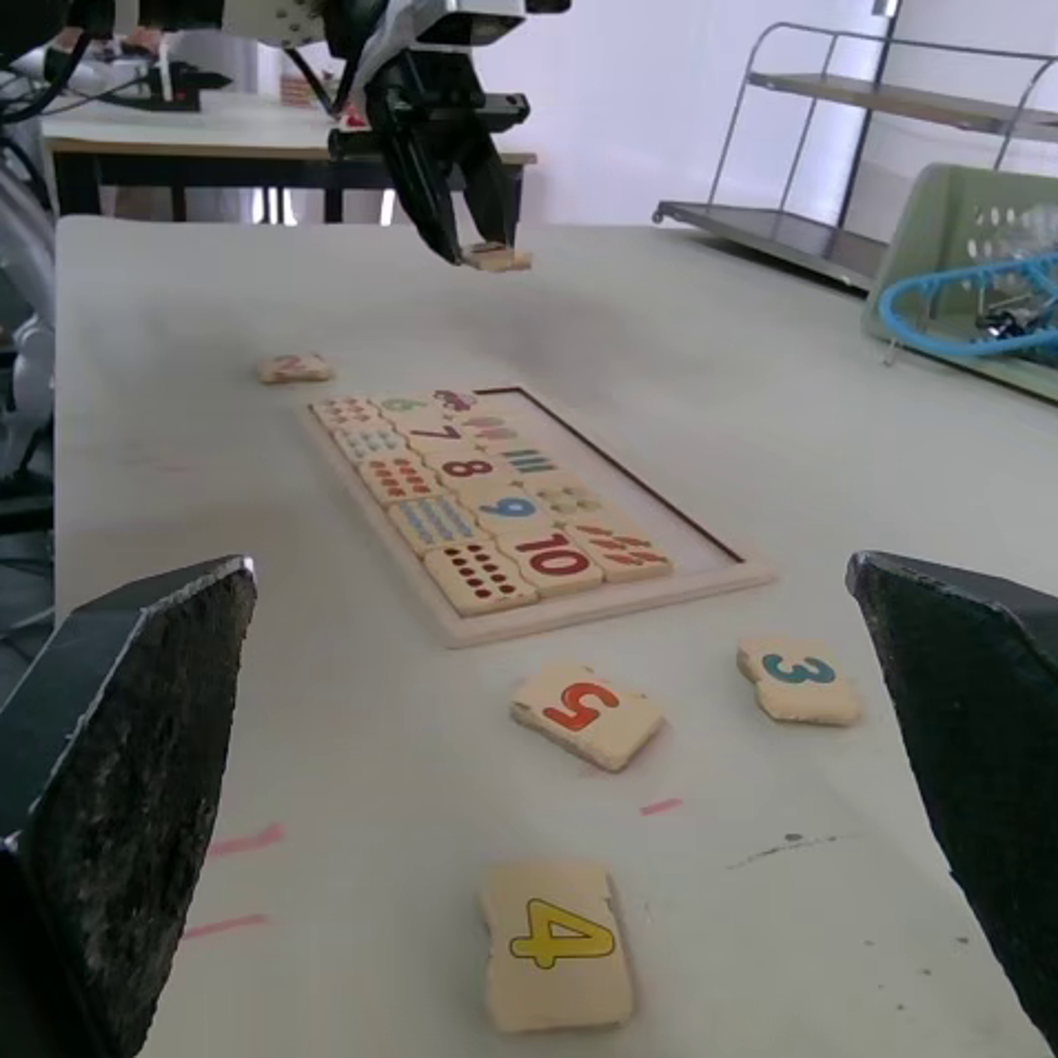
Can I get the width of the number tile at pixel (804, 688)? About 29 mm.
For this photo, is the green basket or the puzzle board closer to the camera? The puzzle board.
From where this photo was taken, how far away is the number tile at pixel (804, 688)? About 244 mm.
